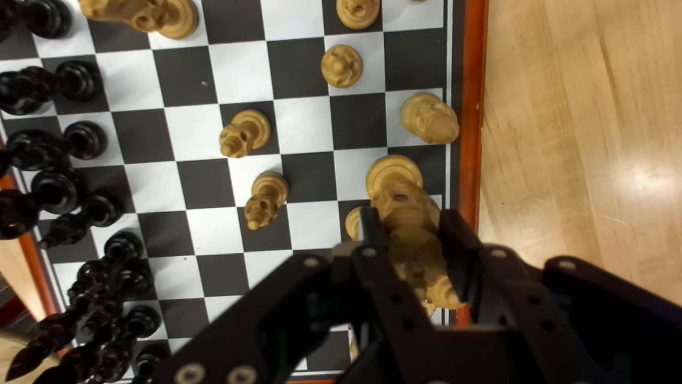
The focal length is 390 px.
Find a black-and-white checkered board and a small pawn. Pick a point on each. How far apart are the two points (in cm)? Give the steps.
Black-and-white checkered board: at (183, 83), depth ≈ 27.4 cm
Small pawn: at (268, 188), depth ≈ 28.2 cm
Gap across the image ≈ 9.4 cm
Depth gap = 28.2 - 27.4 = 0.8 cm
Total distance = sqrt(gap across the image^2 + depth gap^2) = sqrt(9.4^2 + 0.8^2) = 9.4 cm
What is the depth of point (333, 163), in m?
0.290
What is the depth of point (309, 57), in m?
0.267
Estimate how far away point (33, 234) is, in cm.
31.7
